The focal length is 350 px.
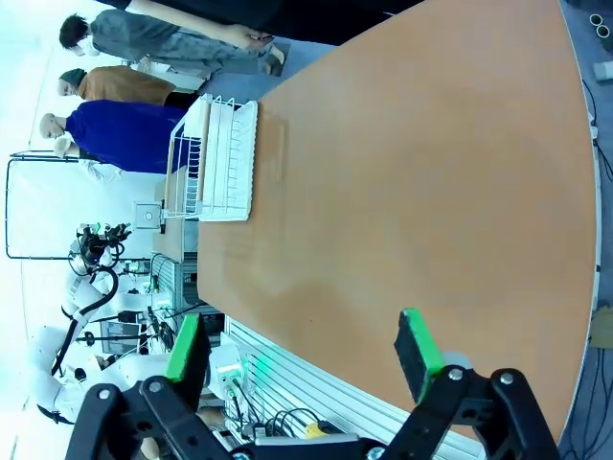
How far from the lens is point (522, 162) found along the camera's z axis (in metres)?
0.33

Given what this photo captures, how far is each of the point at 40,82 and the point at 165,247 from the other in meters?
2.48

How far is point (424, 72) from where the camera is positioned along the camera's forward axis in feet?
1.44

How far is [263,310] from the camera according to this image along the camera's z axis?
80.6cm

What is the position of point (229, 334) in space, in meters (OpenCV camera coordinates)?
(-0.280, 0.354, 1.201)

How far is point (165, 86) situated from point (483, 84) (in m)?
2.58

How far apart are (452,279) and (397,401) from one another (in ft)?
0.65

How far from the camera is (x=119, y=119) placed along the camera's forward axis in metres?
1.88

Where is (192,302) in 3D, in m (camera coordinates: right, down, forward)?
(-0.732, 0.418, 2.123)

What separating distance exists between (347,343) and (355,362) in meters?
0.04

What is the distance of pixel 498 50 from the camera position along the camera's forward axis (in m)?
0.34

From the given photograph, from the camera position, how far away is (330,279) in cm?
60.2

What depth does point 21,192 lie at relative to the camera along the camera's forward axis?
96.49 inches

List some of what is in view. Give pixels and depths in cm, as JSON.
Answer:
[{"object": "table", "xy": [412, 172], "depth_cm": 46.2}]

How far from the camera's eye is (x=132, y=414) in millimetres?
93

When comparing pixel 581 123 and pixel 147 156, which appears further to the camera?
pixel 147 156

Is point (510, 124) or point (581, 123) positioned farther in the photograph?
point (510, 124)

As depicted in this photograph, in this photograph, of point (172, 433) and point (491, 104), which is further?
point (491, 104)
